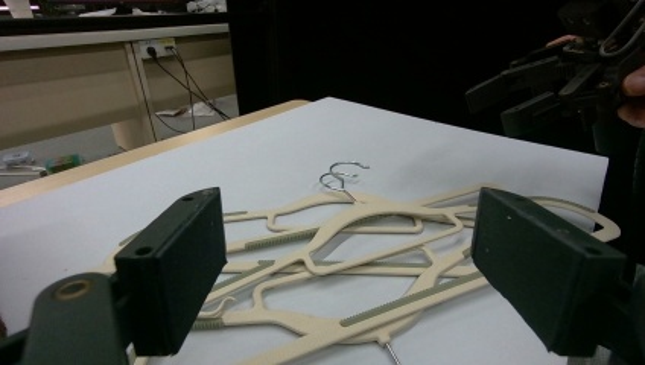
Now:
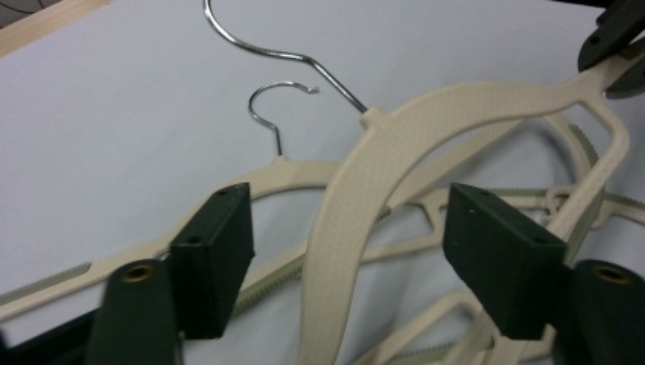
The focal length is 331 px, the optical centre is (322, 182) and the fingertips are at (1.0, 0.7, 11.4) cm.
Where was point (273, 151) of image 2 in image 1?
[339, 187]
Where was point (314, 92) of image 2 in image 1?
[366, 167]
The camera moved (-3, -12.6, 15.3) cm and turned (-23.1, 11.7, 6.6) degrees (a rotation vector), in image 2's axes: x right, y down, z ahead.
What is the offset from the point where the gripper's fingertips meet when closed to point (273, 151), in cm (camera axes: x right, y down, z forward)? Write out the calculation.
Same point in image 1: (339, 187)
Lens distortion: small
Corrected for the turn = (339, 187) rotated by (23.1, -11.7, -6.6) degrees = (261, 48)
Parallax in y = 48 - 151 = -103 px
Pixels from centre = 48 - 182 = -134 px
Depth = (focal length * move down - pixels from centre * move ahead) / parallax = (331 * (-12.6) - (-134) * 15.3) / (-103) = (-4170.6 - (-2050.2)) / (-103) = -2120.4 / (-103) = 20.6 cm
Right of the camera = (x - centre x) * depth / focal length = (273 - 322) * 20.6 / 331 = -3.0 cm
Down from the camera = (y - centre y) * depth / focal length = (151 - 182) * 20.6 / 331 = -1.9 cm
Offset = (right, down, depth) - fingertips = (-3.0, -1.9, 20.6) - (1.0, 0.7, 11.4) = (-4.0, -2.6, 9.2) cm
Would closing now pinch that exact spot? no
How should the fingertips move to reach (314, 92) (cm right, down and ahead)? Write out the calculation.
Same point in image 1: (366, 167)
Lens distortion: small
Corrected for the turn = (366, 167) rotated by (23.1, -11.7, -6.6) degrees = (288, 21)
Parallax in y = 21 - 92 = -71 px
Pixels from centre = 21 - 182 = -161 px
Depth = (focal length * move down - pixels from centre * move ahead) / parallax = (331 * (-12.6) - (-161) * 15.3) / (-71) = (-4170.6 - (-2463.3)) / (-71) = -1707.3 / (-71) = 24.0 cm
Right of the camera = (x - centre x) * depth / focal length = (314 - 322) * 24.0 / 331 = -0.6 cm
Down from the camera = (y - centre y) * depth / focal length = (92 - 182) * 24.0 / 331 = -6.5 cm
Offset = (right, down, depth) - fingertips = (-0.6, -6.5, 24.0) - (1.0, 0.7, 11.4) = (-1.6, -7.2, 12.6) cm
Would closing now pinch that exact spot? no
